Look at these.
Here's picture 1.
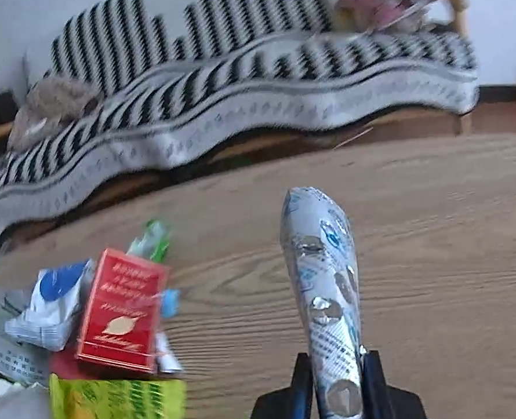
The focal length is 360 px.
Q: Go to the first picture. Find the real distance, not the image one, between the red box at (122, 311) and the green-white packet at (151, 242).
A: 11.8 centimeters.
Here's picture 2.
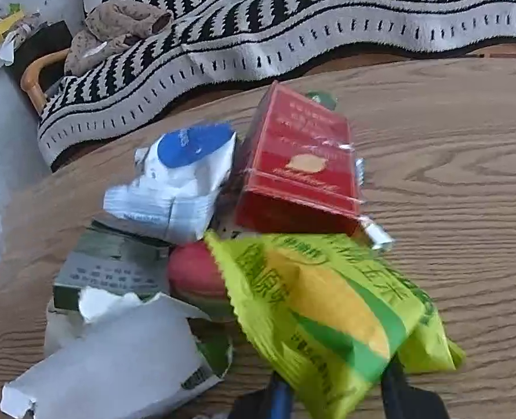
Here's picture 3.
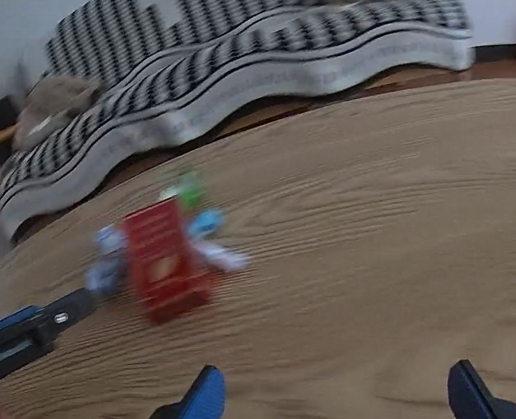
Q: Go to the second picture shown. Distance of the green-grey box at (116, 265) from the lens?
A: 14.4 centimeters.
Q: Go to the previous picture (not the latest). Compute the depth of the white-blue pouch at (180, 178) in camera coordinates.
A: 15.6 centimeters.
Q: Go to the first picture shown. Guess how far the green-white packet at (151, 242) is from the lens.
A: 34.1 centimeters.
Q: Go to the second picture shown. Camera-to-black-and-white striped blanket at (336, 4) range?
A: 73.2 centimeters.
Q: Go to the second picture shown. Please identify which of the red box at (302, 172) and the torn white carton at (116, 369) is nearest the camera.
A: The torn white carton.
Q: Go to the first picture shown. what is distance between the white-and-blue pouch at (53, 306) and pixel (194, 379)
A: 11.7 centimeters.
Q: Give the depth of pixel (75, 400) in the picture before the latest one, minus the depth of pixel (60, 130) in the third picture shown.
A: -94.4 centimeters.
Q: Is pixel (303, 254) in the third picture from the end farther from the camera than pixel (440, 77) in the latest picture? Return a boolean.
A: False
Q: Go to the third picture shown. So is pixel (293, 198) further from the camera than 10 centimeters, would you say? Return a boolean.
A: True
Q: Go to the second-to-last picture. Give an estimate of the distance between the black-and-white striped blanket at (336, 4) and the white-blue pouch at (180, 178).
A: 77.3 centimeters.
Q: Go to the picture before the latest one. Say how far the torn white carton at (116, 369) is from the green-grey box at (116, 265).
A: 4.3 centimeters.
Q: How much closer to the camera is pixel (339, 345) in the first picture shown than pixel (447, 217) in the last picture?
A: 14.5 centimeters.
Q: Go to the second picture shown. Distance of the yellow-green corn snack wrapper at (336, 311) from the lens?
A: 9.7 centimeters.
